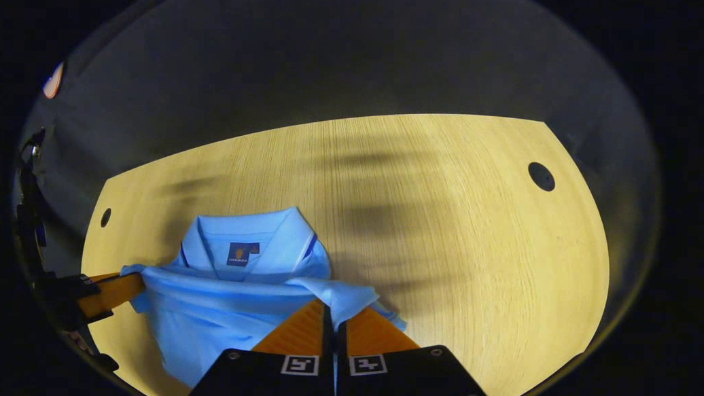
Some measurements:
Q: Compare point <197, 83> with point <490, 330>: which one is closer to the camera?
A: point <490, 330>
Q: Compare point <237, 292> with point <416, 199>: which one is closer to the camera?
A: point <237, 292>
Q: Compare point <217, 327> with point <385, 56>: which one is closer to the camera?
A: point <217, 327>
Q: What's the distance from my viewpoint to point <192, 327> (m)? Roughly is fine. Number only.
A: 0.15
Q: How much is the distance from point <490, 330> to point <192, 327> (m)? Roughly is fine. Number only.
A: 0.32
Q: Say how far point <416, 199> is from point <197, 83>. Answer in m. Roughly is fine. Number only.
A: 0.32
